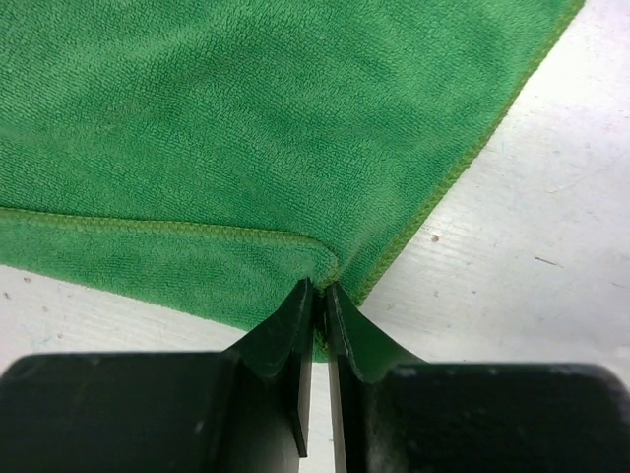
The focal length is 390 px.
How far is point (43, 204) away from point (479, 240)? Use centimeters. Approximately 17.7 centimeters
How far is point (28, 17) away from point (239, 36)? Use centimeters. Approximately 7.4 centimeters
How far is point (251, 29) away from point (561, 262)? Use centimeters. Approximately 15.0 centimeters
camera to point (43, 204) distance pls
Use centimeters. Approximately 15.4 centimeters
